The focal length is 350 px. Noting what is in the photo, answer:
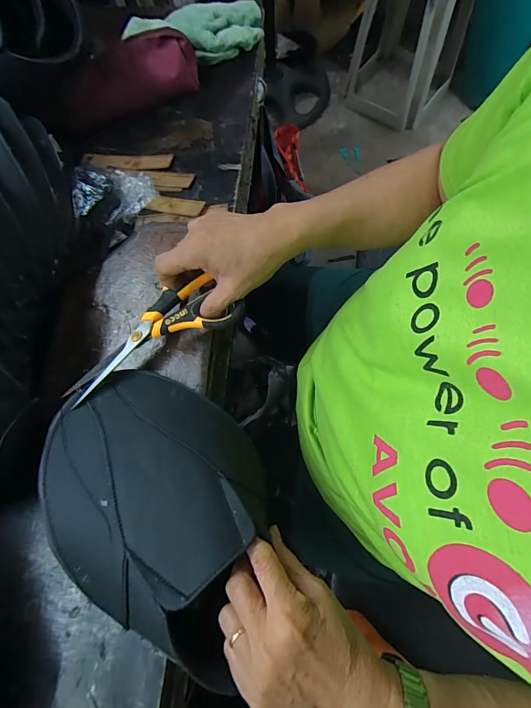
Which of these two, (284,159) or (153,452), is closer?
(153,452)

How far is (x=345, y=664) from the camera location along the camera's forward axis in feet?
0.775

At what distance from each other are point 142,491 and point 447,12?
150.1 centimetres

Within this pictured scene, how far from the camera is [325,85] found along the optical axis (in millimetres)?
1426

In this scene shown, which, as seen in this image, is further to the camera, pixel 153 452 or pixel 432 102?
pixel 432 102

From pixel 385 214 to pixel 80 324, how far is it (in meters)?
0.342

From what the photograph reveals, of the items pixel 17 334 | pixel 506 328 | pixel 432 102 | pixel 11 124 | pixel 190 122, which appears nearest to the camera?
pixel 506 328

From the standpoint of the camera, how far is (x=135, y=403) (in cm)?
32.4

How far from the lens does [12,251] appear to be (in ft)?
1.076

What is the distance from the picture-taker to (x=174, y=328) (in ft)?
1.118

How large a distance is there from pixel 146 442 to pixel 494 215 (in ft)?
0.971

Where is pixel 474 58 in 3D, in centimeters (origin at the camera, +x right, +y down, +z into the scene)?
(85.2, -120.3, 135.7)

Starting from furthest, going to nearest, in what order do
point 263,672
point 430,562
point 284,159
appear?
point 284,159 > point 263,672 > point 430,562

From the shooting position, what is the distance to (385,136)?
1.377 metres

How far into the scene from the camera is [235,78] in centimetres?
51.6

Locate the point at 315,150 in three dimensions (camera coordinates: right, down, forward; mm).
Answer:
(209, -839, 1402)

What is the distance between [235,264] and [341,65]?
1.736 meters

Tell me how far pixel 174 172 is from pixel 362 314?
345 millimetres

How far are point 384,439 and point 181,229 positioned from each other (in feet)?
1.080

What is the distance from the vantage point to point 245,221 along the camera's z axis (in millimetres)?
315

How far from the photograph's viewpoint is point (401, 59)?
53.39 inches

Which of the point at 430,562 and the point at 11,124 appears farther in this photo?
the point at 11,124

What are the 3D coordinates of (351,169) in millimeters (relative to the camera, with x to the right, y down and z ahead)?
(360, -771, 1416)
